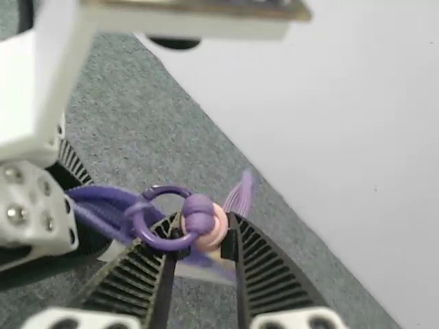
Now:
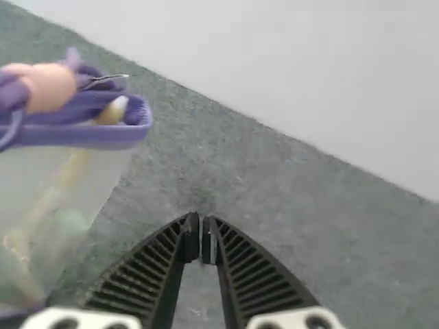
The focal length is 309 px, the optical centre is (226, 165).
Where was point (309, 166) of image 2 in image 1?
[316, 262]
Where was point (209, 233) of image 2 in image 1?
on the gripper
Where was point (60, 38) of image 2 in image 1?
[148, 61]
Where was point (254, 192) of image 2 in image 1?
hidden
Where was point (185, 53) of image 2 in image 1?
[247, 116]
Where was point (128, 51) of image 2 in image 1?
[198, 94]
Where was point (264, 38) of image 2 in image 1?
[322, 135]
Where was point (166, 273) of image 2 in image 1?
on the gripper
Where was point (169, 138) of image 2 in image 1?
[205, 185]
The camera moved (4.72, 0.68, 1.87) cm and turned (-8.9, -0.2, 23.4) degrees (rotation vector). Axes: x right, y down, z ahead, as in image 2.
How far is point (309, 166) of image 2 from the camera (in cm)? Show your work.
Same point in image 1: (316, 262)
Lens distortion: small
Without the rotation = (316, 262) rotated by (8.9, 0.2, -23.4) degrees = (336, 170)
Parallax in x = 336 - 309 = 27 px
Pixels from centre = 336 - 226 = 110 px
Depth = (focal length * move right - pixels from centre * move ahead) / parallax = (309 * 4.72 - 110 * 1.87) / 27 = (1458.48 - 205.7) / 27 = 1252.78 / 27 = 46.4 cm
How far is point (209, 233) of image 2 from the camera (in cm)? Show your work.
Same point in image 1: it moves with the camera, so can't triangulate
Estimated depth: about 11.3 cm
